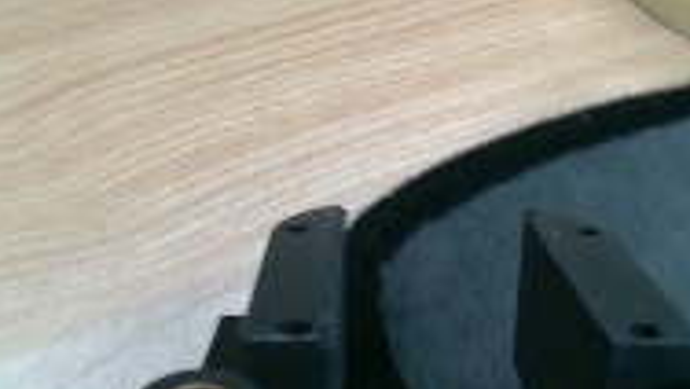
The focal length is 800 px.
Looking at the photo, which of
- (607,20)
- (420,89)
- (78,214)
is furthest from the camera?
(607,20)

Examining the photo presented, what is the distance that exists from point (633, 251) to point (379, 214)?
0.04m

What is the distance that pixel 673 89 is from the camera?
170 millimetres

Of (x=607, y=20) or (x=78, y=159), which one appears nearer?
(x=78, y=159)

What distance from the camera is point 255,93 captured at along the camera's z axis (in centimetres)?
15.7

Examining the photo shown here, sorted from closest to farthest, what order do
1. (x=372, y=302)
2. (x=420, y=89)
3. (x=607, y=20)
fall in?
(x=372, y=302), (x=420, y=89), (x=607, y=20)

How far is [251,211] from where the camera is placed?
0.463ft

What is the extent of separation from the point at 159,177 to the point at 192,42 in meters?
0.03

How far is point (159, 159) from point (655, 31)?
115 mm

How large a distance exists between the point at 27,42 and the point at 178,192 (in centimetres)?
4.6

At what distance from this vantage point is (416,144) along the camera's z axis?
15.5 centimetres

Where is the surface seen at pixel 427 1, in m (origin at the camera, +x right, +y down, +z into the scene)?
(0.018, -0.042, 0.178)

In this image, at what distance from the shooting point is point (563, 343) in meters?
0.08

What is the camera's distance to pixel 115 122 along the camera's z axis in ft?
0.49

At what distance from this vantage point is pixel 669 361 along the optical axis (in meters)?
0.07

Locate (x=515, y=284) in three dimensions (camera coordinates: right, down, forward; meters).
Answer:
(0.027, 0.014, 0.124)

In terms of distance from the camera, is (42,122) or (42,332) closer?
(42,332)

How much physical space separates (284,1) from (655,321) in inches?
4.67

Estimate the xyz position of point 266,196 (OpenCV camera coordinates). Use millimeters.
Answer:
(-14, 0, 143)

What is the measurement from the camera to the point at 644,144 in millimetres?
159

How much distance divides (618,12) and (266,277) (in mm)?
132

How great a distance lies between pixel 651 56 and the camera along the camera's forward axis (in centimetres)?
17.8

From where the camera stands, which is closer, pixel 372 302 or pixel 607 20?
pixel 372 302
